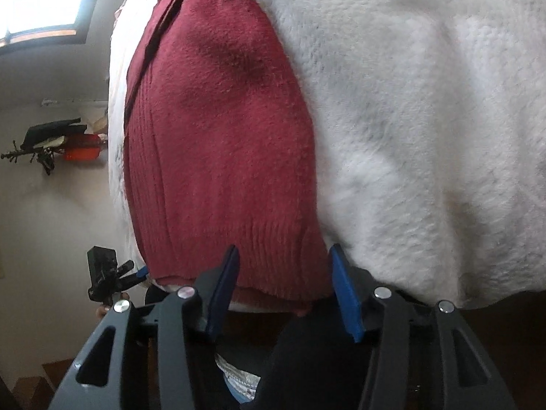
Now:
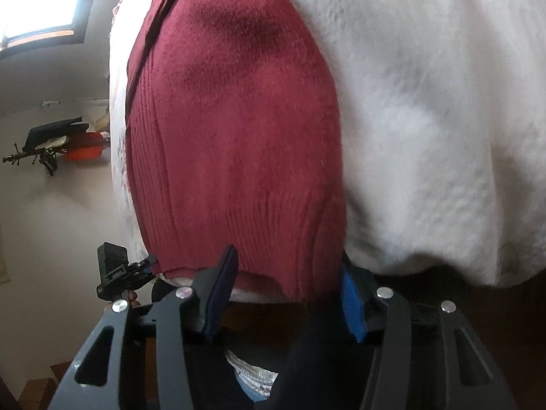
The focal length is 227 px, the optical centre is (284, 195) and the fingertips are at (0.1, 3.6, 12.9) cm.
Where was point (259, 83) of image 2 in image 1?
[247, 115]
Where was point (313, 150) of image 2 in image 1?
[291, 187]
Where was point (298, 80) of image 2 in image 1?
[281, 120]
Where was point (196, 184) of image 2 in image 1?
[190, 201]
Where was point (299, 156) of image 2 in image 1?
[280, 191]
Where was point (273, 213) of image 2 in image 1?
[257, 237]
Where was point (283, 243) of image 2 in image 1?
[267, 265]
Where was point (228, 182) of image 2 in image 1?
[218, 204]
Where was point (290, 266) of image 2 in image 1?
[271, 282]
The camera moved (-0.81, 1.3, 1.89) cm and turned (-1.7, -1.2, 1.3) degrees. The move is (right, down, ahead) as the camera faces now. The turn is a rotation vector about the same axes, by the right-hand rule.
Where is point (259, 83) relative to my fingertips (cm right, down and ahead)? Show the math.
Same point in image 1: (247, 115)
Lens distortion: too large to triangulate
Estimated depth ≈ 13.7 cm
Right of the camera ≈ -1.6 cm
Down from the camera ≈ -7.5 cm
Offset = (right, down, depth) − fingertips = (-1.6, -7.5, 13.7) − (0.1, 3.6, 12.9) = (-1.7, -11.1, 0.8) cm
Between the fingers? no
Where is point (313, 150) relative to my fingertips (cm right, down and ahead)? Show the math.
Same point in image 1: (291, 187)
Lens distortion: small
With the camera's turn undone = (291, 187) rotated by (1.7, 1.2, -1.3) degrees = (296, 180)
Parallax in y = 180 − 150 = 30 px
Pixels from centre = 180 − 195 = -15 px
Depth = (focal length × move down − pixels from centre × move ahead) / parallax = (227 × 1.3 − (-15) × 1.89) / 30 = (295.1 − (-28.35)) / 30 = 323.45 / 30 = 10.8 cm
Right of the camera = (x − centre x) × depth / focal length = (313 − 284) × 10.8 / 227 = 1.4 cm
Down from the camera = (y − centre y) × depth / focal length = (150 − 195) × 10.8 / 227 = -2.1 cm
Offset = (right, down, depth) − fingertips = (1.4, -2.1, 10.8) − (0.1, 3.6, 12.9) = (1.3, -5.7, -2.1) cm
Between the fingers? no
